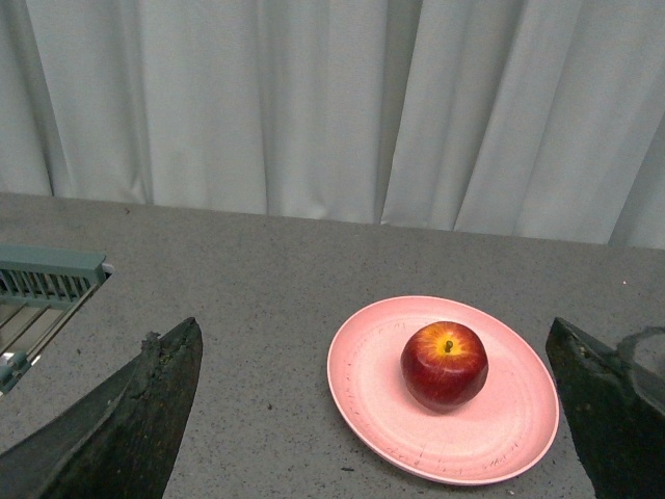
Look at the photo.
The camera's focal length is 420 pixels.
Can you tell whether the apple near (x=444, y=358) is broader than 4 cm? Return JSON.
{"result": true}
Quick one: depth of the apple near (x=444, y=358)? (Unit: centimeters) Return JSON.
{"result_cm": 37.6}
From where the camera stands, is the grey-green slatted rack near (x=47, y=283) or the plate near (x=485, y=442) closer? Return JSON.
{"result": "plate"}
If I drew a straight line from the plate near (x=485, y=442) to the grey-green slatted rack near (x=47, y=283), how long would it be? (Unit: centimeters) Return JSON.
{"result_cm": 62.8}
